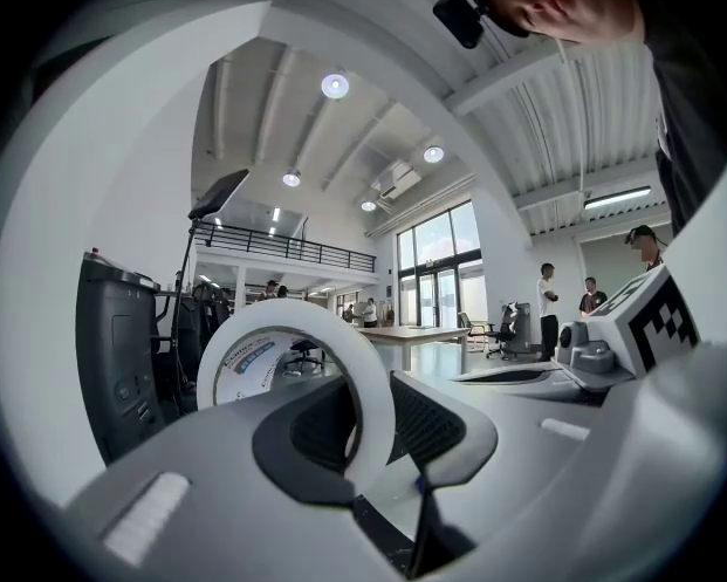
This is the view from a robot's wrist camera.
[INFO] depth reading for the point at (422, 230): 5.7m
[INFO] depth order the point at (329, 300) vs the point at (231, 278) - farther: The point at (329, 300)
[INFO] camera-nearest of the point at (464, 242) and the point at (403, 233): The point at (464, 242)
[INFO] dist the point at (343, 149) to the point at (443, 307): 5.6m
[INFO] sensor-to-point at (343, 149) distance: 4.4m
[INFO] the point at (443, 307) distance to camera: 5.0m
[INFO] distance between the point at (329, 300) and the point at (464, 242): 5.7m
